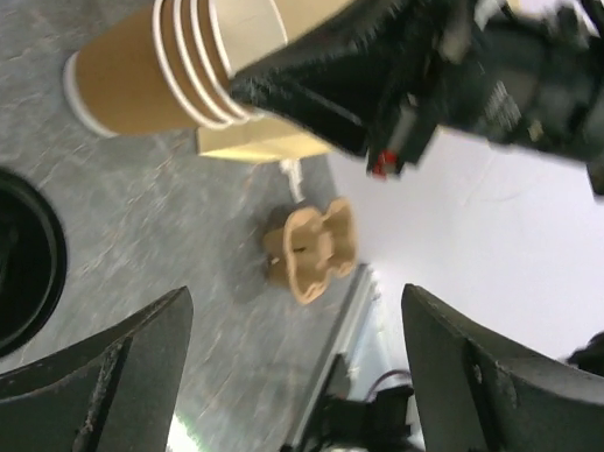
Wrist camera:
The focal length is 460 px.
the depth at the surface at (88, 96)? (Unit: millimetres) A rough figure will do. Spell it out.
Two hundred ninety-six millimetres
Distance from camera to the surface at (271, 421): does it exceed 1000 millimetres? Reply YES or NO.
NO
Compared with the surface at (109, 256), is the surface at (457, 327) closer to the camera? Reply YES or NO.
YES
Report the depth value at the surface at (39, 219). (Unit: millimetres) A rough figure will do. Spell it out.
Two hundred twenty-seven millimetres
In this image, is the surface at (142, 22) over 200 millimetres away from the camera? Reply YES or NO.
YES
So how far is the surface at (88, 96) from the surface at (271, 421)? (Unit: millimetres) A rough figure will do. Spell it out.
Three hundred eighty millimetres
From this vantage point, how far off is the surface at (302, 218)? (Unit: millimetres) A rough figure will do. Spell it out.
Five hundred eighteen millimetres
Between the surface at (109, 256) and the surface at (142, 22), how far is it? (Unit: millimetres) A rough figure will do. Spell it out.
One hundred fifty-eight millimetres
